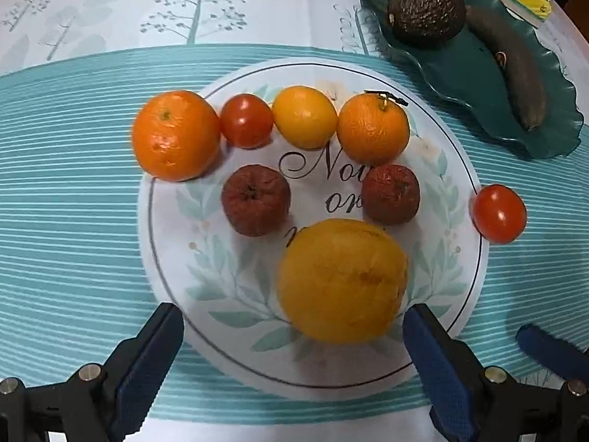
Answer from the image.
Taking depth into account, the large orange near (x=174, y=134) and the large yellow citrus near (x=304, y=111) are 63 mm apart.
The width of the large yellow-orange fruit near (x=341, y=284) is 46 mm.
